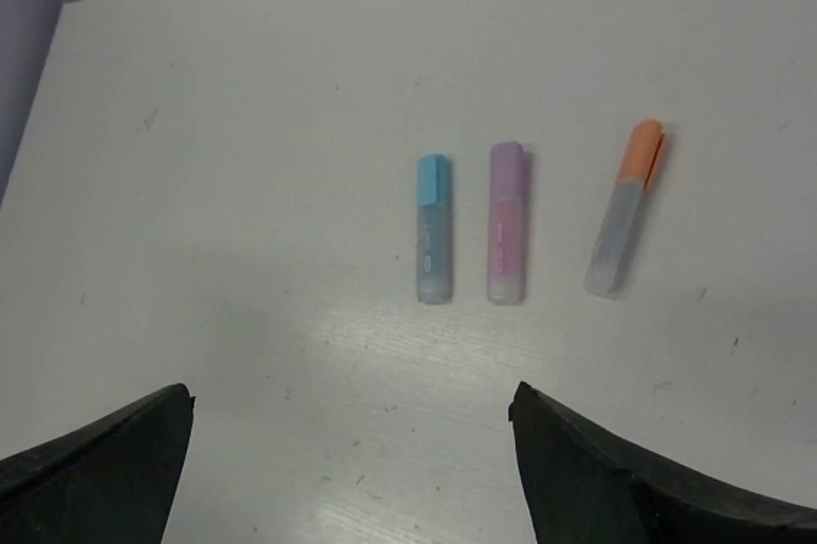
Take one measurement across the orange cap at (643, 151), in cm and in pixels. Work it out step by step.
Real size ≈ 4.3 cm
Endpoints: (633, 182), (654, 121)
Size in the image = √((654 − 633)² + (182 − 121)²) = 65 px
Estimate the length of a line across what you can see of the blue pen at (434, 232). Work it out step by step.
Real size ≈ 11.7 cm
Endpoints: (434, 154), (434, 303)
Size in the image = 303 − 154 = 149 px
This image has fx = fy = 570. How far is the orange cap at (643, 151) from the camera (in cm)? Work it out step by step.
Distance from the camera = focal length × real size / size in the image = 570 × 4.3 / 65 = 37.7 cm
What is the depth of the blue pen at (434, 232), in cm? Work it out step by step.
Distance from the camera = focal length × real size / size in the image = 570 × 11.7 / 149 = 44.8 cm
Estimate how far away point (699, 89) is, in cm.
37.2
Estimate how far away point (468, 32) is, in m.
0.462
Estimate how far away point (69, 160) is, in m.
0.687
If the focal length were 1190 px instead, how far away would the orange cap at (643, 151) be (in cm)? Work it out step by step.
Distance from the camera = focal length × real size / size in the image = 1190 × 4.3 / 65 = 78.7 cm
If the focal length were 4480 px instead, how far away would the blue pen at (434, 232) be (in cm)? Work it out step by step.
Distance from the camera = focal length × real size / size in the image = 4480 × 11.7 / 149 = 351.8 cm
